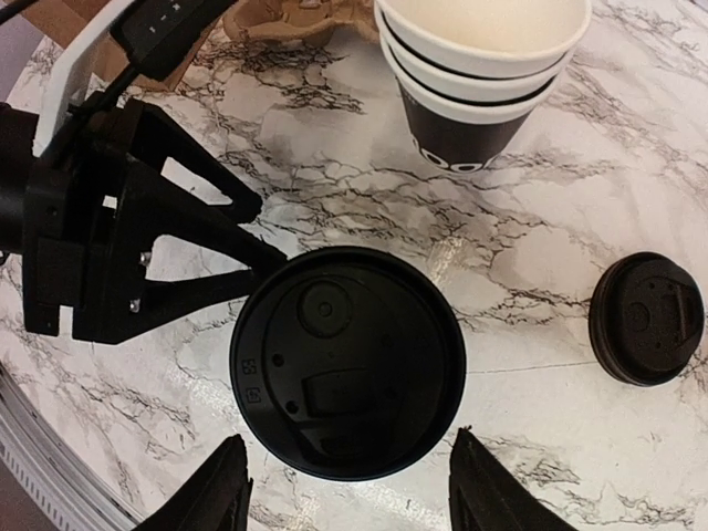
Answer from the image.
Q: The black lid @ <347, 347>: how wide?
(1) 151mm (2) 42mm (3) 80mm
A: (3) 80mm
